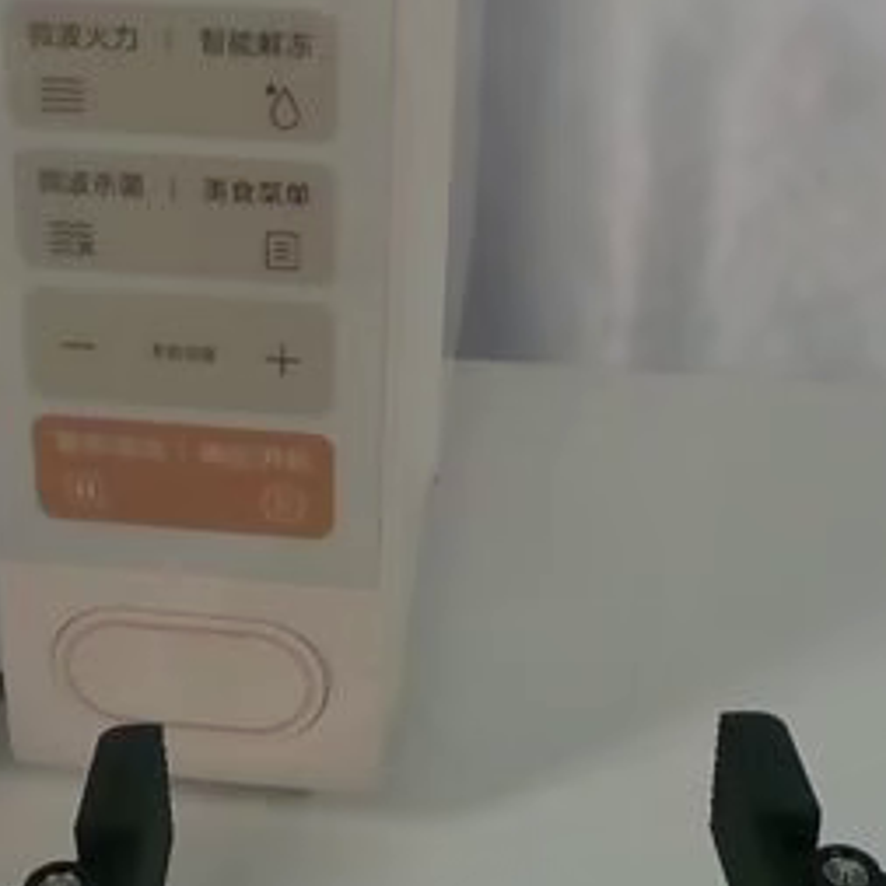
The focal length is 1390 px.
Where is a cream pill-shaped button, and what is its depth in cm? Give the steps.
Location: (141, 663)
Edges: (53, 656), (328, 685)
Span in pixels = √((328 - 53)² + (685 - 656)²) = 277 px
True span ≈ 5.8 cm
Depth = focal length × true span / span in pixels = 1390 × 5.8 / 277 = 29.1 cm
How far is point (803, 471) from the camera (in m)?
0.456
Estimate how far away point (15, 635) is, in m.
0.286
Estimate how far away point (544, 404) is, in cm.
49.2
